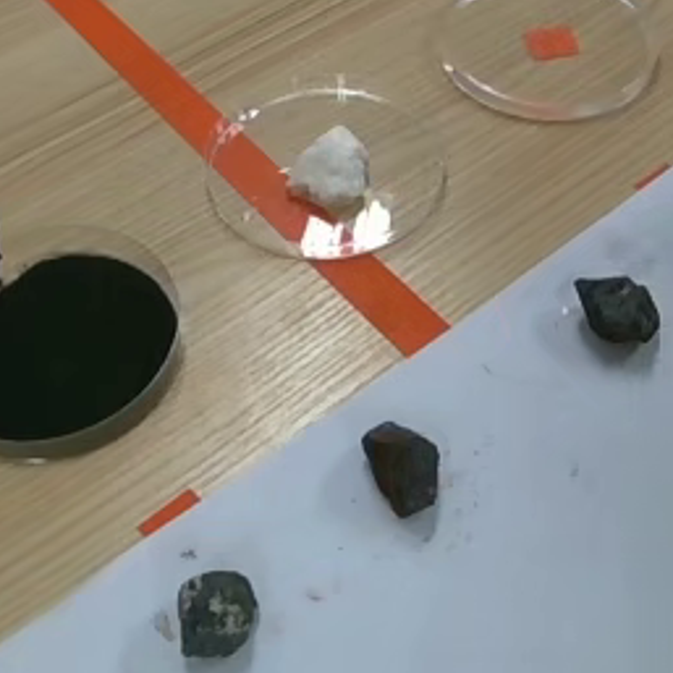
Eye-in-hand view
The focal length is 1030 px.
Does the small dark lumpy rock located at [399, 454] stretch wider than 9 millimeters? Yes.
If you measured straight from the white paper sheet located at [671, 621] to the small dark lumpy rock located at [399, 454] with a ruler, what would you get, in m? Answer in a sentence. Measured in 3D, the distance from the white paper sheet located at [671, 621] to the small dark lumpy rock located at [399, 454] is 0.086 meters.
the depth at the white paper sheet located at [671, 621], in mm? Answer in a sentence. In camera coordinates, the white paper sheet located at [671, 621] has a depth of 280 millimeters.
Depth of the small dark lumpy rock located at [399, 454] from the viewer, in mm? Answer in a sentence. The small dark lumpy rock located at [399, 454] sits 295 millimeters from the camera.
